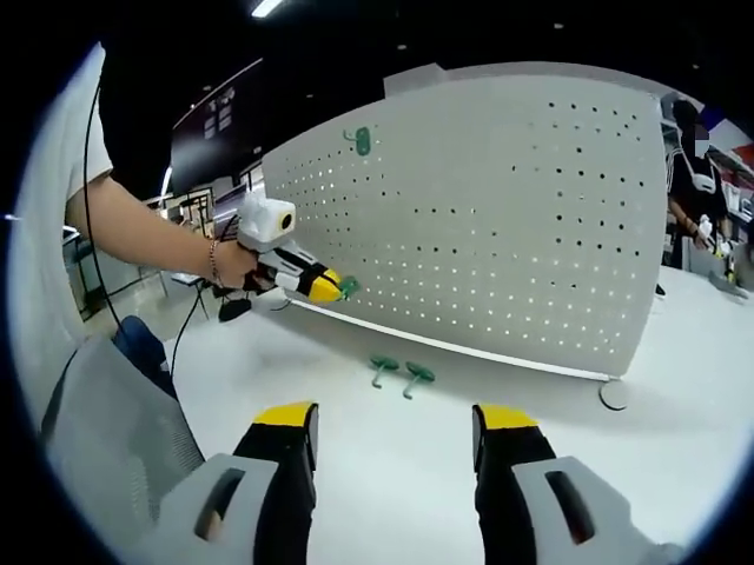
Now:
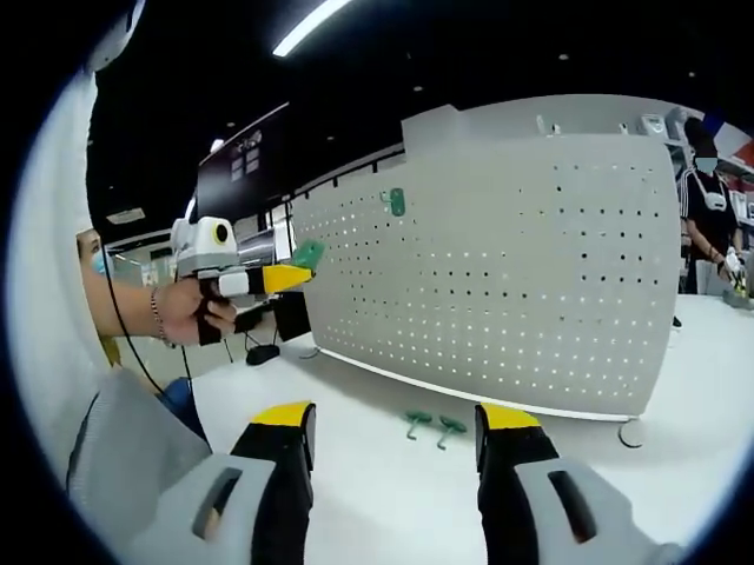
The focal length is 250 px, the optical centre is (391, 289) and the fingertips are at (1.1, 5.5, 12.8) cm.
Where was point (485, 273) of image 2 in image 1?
[457, 228]
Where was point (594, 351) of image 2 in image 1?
[571, 300]
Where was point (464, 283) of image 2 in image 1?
[436, 236]
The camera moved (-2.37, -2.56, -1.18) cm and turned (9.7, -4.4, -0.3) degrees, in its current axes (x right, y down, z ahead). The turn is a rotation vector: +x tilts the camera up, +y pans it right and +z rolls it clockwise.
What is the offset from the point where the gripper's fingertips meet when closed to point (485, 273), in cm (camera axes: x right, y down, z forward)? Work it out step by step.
In image 1: (457, 228)
Lens distortion: too large to triangulate
Depth by eye: about 31.1 cm
Right of the camera: about 12.4 cm
Down from the camera: about -2.1 cm
From the fingertips = (right, down, depth) - fingertips = (12.4, -2.1, 31.1) - (1.1, 5.5, 12.8) = (11.3, -7.6, 18.3) cm
Between the fingers? no
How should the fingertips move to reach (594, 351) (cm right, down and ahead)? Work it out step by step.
In image 1: (571, 300)
Lens distortion: too large to triangulate
Depth by eye: about 23.0 cm
Right of the camera: about 25.6 cm
Down from the camera: about 7.8 cm
From the fingertips = (right, down, depth) - fingertips = (25.6, 7.8, 23.0) - (1.1, 5.5, 12.8) = (24.5, 2.3, 10.2) cm
Between the fingers? no
